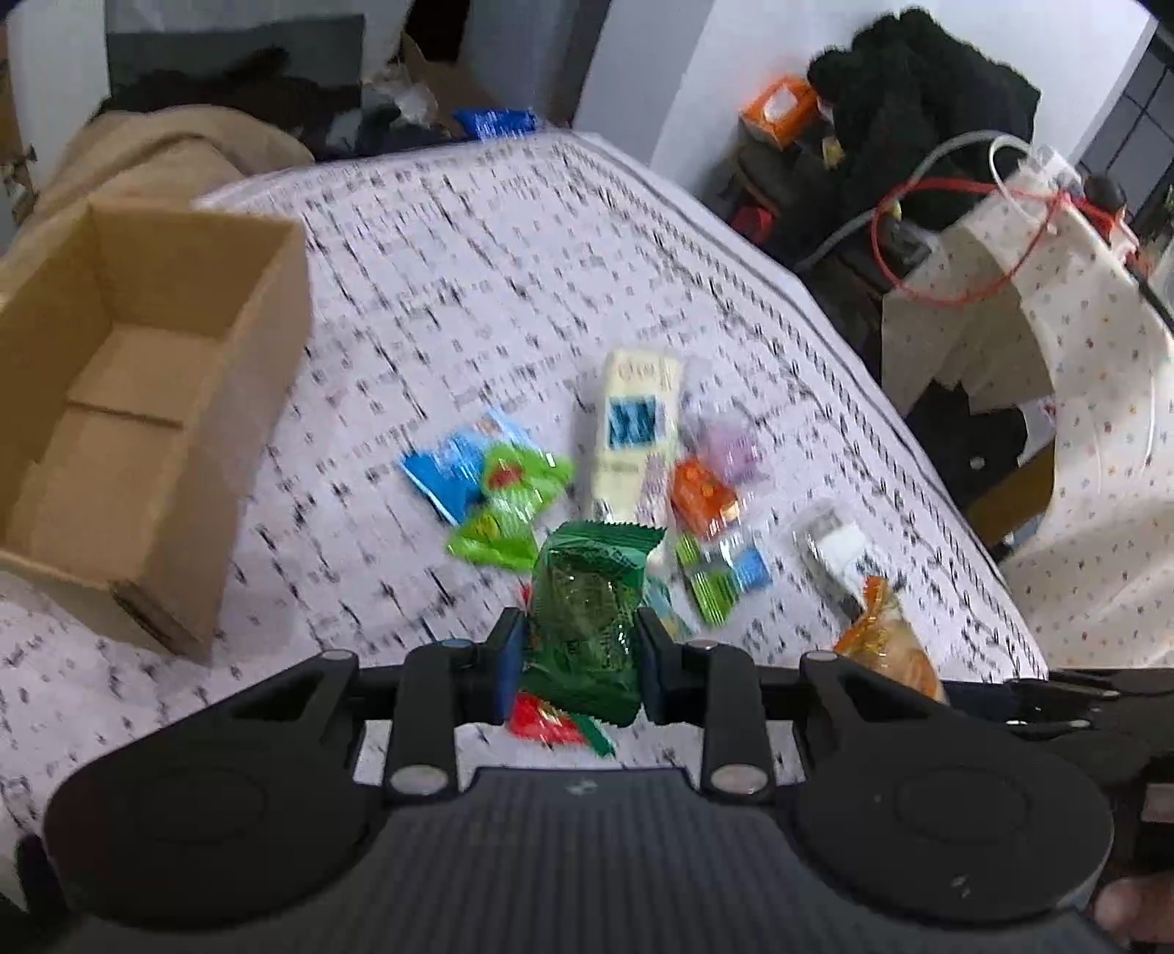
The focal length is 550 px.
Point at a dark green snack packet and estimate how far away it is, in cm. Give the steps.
Position in the image: (587, 609)
Edge pixels: (576, 714), (602, 522)
Size in the image = √((602 - 576)² + (714 - 522)²) = 194 px
Physical size ≈ 5.0 cm
Distance from the camera = focal length · physical size / size in the image = 550 · 5.0 / 194 = 14.2 cm
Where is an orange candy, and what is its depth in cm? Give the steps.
Position in the image: (700, 495)
Edge pixels: (677, 520), (718, 477)
Size in the image = √((718 - 677)² + (520 - 477)²) = 59 px
Physical size ≈ 3.1 cm
Distance from the camera = focal length · physical size / size in the image = 550 · 3.1 / 59 = 28.9 cm
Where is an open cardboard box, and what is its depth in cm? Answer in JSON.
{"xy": [124, 410], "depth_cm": 22.1}
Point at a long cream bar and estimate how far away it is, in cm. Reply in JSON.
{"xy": [634, 434], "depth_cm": 26.5}
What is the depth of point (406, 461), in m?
0.26
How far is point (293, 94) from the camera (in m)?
0.96
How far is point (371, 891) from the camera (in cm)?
4.0
